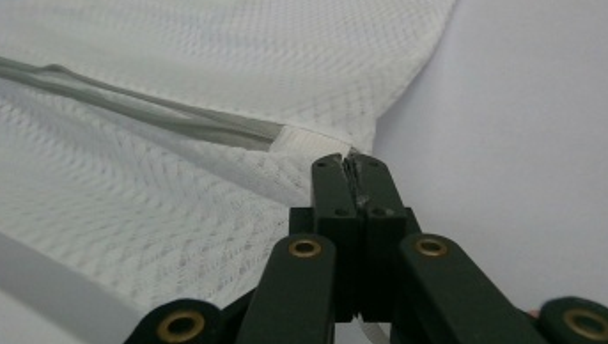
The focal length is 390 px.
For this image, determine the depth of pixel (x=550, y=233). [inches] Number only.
6
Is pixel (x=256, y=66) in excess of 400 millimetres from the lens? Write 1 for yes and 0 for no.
0
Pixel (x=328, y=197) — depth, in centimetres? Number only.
9
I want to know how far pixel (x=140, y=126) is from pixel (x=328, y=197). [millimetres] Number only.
152
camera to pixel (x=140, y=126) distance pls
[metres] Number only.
0.21
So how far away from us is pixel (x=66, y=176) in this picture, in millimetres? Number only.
201
